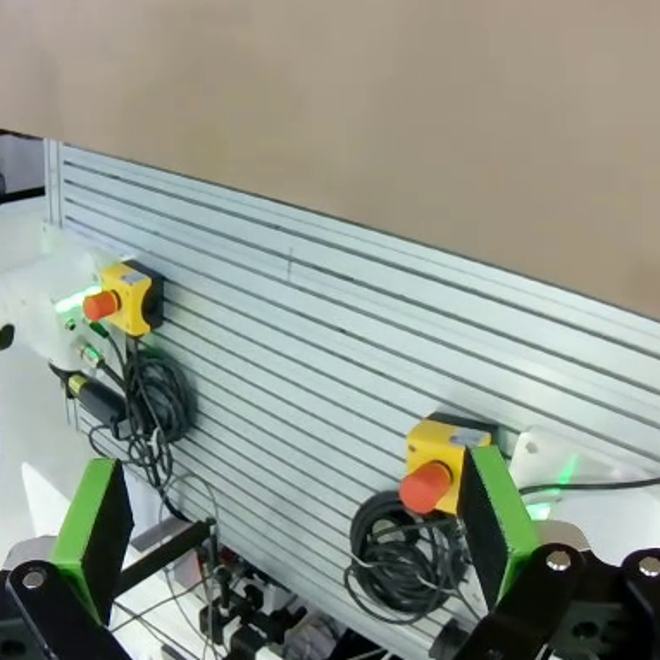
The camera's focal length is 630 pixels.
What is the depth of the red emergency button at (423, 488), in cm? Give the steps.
True size ≈ 5.0 cm
Endpoints: (406, 506), (445, 467)
Apparent size = √((445 − 406)² + (506 − 467)²) = 55 px
Depth = focal length × true size / apparent size = 630 × 5.0 / 55 = 57.3 cm
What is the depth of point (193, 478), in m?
0.932
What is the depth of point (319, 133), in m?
0.446
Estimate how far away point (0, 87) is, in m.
0.740
